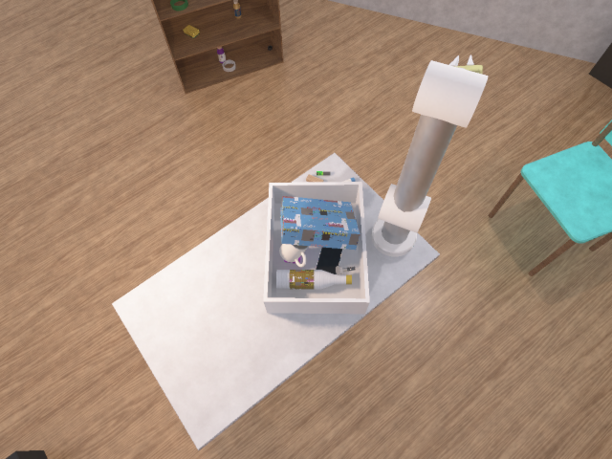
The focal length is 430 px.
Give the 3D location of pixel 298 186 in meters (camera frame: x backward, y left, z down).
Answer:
(-1.404, 0.024, -0.138)

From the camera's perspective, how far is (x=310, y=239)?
124.3cm

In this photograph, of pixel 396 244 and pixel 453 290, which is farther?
pixel 453 290

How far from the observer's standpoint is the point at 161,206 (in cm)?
257.3

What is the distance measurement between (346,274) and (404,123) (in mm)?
1771

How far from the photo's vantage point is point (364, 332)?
2223mm

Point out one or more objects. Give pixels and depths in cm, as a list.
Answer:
- bottle (309, 279): 131.3 cm
- box (318, 223): 125.8 cm

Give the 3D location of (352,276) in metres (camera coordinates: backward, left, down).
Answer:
(-1.377, -0.147, 0.150)

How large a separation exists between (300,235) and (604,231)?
4.935 feet

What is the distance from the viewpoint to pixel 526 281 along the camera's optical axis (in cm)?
233.6

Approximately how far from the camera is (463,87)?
2.868ft

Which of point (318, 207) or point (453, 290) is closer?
point (318, 207)

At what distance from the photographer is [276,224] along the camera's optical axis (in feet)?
4.803

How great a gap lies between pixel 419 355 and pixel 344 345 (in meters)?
0.369

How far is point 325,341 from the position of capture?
128.9cm

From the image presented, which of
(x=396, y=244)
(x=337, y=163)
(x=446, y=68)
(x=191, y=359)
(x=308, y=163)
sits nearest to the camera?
(x=446, y=68)

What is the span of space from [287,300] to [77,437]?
1523 mm

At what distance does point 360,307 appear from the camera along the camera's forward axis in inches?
49.73
